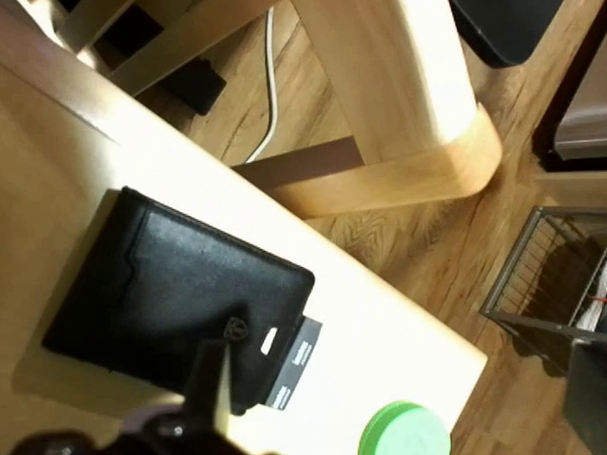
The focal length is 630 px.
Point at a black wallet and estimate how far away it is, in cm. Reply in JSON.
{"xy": [177, 286], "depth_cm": 31.5}
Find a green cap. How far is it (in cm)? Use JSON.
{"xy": [405, 446], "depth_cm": 39.5}
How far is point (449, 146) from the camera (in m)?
0.27
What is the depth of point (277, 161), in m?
0.40
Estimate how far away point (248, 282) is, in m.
0.33
